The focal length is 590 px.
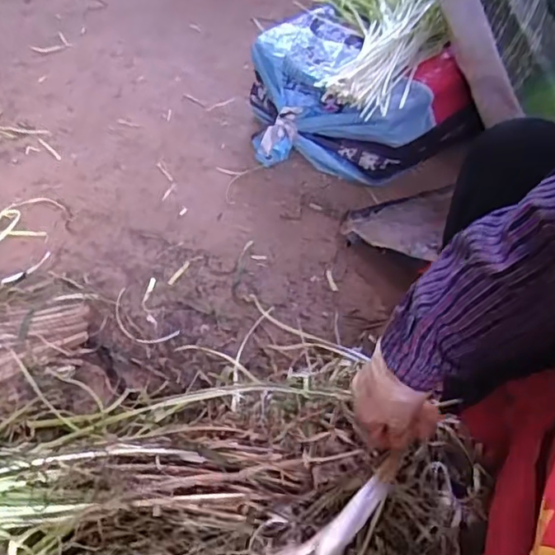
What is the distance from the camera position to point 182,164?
110.4 centimetres

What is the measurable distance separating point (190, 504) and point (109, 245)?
1.645 feet

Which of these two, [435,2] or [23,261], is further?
[435,2]

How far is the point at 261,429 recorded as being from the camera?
670 millimetres

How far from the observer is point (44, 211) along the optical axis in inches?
39.59

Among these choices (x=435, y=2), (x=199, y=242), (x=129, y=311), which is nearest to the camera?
(x=129, y=311)

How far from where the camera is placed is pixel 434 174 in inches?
46.32

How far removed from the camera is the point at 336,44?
1149mm

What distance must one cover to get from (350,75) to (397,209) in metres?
0.250

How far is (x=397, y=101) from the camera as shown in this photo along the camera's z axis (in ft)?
3.315

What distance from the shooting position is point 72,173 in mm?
1079

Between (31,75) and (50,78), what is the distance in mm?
41

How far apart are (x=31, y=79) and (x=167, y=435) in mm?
954

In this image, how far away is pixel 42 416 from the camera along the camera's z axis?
2.430 feet

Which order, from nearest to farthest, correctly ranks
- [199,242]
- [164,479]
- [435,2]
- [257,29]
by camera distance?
[164,479] < [199,242] < [435,2] < [257,29]

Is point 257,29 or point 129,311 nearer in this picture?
point 129,311

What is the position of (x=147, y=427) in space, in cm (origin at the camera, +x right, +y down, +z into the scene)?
(-15.4, 17.7, 70.5)

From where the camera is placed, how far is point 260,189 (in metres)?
1.091

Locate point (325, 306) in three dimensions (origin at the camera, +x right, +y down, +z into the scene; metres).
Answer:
(0.073, 0.043, 0.902)

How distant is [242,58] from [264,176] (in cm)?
46.8

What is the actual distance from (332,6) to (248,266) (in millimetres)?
677

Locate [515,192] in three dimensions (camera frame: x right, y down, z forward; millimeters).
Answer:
(238, -85, 587)
